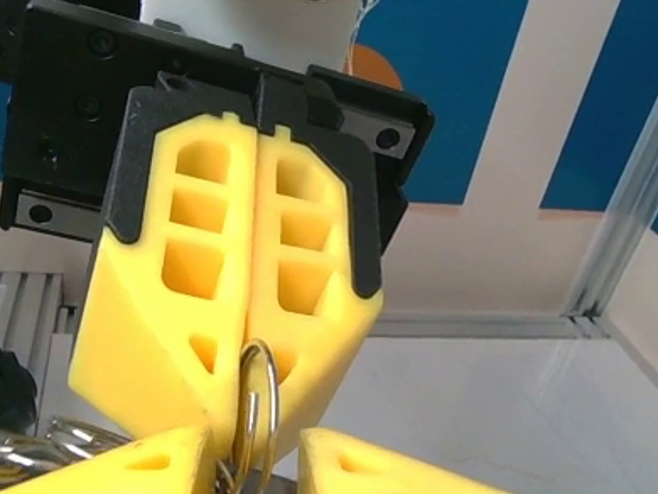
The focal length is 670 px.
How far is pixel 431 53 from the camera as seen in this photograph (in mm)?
736

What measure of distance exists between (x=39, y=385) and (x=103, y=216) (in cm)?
60.0

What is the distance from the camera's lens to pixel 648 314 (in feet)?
2.997

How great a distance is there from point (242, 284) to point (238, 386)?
0.017 m

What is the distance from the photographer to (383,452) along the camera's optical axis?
84 millimetres

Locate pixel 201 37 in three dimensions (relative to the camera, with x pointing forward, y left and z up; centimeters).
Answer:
(15.6, 3.1, 5.0)

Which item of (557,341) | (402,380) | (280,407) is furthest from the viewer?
(557,341)

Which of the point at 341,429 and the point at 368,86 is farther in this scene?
the point at 341,429

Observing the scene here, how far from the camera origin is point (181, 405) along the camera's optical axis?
0.096m

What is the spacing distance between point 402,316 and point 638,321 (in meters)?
0.311

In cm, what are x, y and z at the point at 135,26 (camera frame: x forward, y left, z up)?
(13.6, 4.1, 4.7)

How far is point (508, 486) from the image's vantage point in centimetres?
66.4

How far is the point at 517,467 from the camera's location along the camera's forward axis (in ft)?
2.249

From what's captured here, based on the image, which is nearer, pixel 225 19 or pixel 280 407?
pixel 280 407

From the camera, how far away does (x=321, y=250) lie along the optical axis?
123 mm

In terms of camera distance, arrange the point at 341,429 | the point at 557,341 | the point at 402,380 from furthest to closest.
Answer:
the point at 557,341, the point at 402,380, the point at 341,429

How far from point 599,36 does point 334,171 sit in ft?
2.444

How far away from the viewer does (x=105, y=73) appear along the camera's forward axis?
0.449 ft

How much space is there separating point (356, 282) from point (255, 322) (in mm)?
22

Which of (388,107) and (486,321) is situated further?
(486,321)

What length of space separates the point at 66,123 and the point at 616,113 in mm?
821

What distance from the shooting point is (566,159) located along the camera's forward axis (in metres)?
0.866

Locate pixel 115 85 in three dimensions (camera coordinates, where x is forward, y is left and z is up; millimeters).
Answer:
(139, 46, 35)
